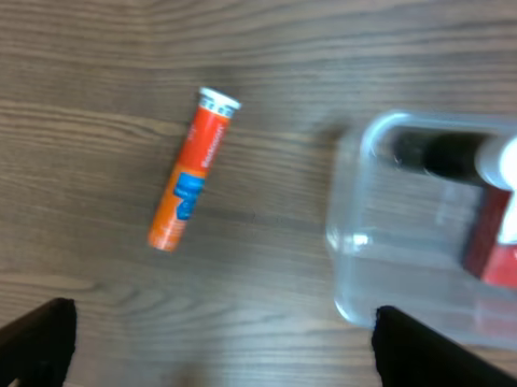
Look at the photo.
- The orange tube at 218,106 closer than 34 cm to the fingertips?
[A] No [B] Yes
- B
